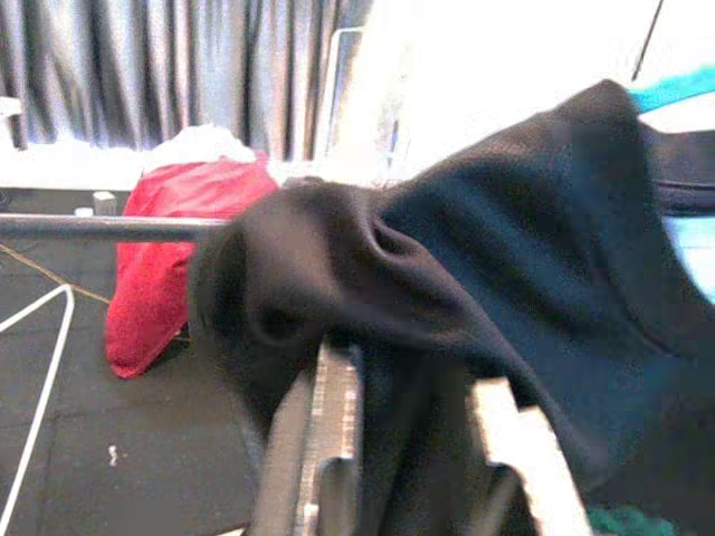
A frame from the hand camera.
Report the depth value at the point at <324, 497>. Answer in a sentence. The point at <324, 497> lies at roughly 6.4cm from the camera.
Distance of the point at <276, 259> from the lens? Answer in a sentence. Along the camera's viewing axis, the point at <276, 259> is 9.4cm out.
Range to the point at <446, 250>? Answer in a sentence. Along the camera's viewing axis, the point at <446, 250> is 10.3cm out.
